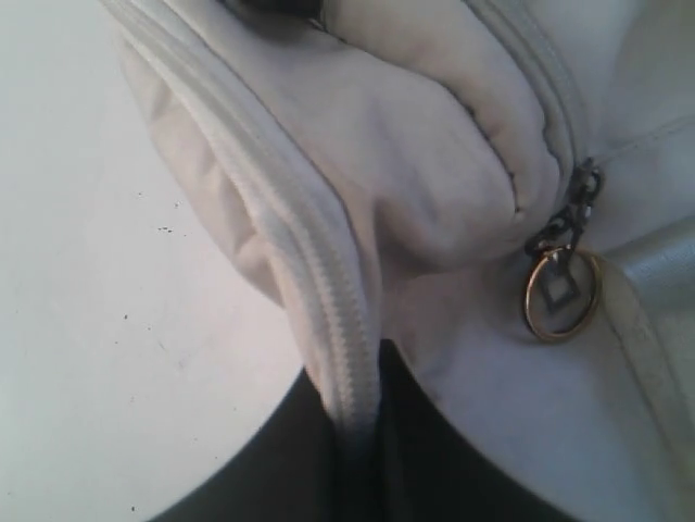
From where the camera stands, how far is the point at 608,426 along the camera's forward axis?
216mm

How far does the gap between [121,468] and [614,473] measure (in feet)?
0.836

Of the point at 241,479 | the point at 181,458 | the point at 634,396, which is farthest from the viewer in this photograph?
the point at 181,458

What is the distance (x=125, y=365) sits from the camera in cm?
31.8

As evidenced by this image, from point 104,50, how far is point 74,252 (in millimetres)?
137

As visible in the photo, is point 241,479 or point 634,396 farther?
point 634,396

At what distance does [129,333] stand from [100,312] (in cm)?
2.4

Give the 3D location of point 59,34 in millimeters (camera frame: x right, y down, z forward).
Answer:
(-198, -140, 373)

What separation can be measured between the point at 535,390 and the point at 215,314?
0.591ft

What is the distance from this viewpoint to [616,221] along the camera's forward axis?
216 mm

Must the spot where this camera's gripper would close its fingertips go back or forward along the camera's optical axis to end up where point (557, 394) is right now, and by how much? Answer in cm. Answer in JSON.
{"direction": "forward", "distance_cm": 10.0}

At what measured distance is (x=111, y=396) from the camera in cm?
31.7

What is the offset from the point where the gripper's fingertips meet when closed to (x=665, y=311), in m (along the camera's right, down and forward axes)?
(0.116, -0.004, 0.080)

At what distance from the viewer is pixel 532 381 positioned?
0.221m

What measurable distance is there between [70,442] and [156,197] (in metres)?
0.152

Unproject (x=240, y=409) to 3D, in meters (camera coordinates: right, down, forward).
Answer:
(-0.059, 0.096, 0.299)

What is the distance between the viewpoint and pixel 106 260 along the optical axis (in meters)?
0.334

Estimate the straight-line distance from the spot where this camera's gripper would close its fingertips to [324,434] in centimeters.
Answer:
4.0

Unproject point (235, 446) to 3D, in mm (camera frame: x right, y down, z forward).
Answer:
(-61, 115, 296)

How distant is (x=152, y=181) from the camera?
1.107 ft

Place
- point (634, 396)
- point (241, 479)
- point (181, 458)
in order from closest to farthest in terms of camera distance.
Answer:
1. point (241, 479)
2. point (634, 396)
3. point (181, 458)

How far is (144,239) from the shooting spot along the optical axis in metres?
0.331

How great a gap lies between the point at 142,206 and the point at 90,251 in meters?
0.044

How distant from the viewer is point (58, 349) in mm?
329

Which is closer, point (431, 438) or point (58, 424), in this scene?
point (431, 438)

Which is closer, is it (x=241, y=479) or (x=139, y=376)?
(x=241, y=479)

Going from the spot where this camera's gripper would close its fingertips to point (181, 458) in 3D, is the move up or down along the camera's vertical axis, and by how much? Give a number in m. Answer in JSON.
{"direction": "down", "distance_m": 0.092}
